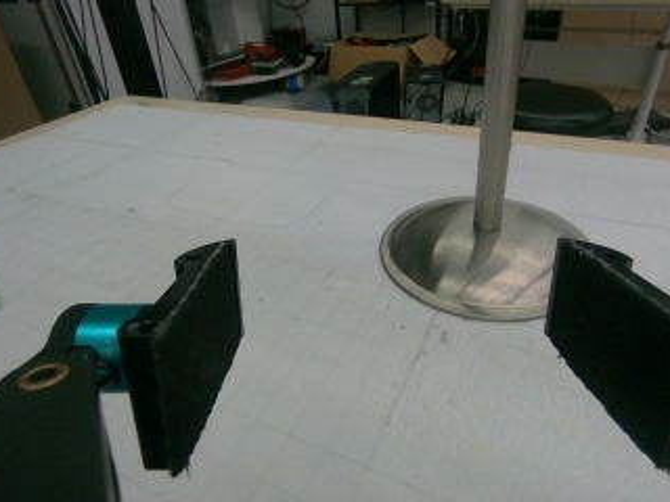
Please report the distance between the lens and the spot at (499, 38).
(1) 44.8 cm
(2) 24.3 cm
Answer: 2
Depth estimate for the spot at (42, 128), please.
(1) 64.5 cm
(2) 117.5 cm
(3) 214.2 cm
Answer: 1
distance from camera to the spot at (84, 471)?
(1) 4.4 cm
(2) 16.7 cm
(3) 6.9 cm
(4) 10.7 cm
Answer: 1
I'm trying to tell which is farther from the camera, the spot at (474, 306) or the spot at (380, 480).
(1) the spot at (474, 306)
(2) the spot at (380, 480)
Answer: 1
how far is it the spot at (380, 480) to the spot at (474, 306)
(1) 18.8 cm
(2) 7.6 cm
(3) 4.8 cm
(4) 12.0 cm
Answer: 4
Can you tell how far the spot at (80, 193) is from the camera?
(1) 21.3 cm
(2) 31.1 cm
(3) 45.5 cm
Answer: 3
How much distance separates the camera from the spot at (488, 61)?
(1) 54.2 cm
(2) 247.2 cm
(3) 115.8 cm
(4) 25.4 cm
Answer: 4
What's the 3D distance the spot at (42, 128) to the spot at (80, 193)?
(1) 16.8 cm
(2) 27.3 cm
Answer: 2
